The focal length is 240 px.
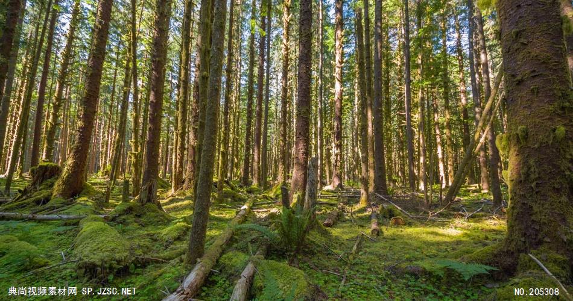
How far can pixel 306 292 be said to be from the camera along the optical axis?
2.51m

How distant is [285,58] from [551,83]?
1234 centimetres

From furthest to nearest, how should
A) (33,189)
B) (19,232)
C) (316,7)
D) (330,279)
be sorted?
(316,7), (33,189), (19,232), (330,279)

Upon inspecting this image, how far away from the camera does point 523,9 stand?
3.25 metres

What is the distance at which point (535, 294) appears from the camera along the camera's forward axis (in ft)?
7.75

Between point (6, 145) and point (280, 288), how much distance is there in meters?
31.1

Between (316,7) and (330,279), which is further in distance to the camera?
(316,7)

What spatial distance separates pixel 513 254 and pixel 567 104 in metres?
1.94

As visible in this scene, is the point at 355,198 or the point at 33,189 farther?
the point at 355,198

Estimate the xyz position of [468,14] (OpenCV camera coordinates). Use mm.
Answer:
(12267, -9216, 16406)

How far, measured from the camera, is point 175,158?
10.7m

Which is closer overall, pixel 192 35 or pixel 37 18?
pixel 37 18

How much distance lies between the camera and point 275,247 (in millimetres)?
3895

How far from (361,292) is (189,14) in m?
9.64

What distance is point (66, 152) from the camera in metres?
26.6

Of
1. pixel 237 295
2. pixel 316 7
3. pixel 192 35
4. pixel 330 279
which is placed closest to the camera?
pixel 237 295

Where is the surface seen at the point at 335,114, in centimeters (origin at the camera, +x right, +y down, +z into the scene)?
(291, -212, 1438)

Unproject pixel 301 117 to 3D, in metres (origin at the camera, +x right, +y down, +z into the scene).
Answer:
(0.45, -1.00, 7.40)

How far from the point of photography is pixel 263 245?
3.82 meters

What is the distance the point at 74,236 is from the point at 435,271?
237 inches

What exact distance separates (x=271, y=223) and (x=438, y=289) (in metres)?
2.92

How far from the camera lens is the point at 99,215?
5.70m

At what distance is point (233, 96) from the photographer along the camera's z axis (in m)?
25.3
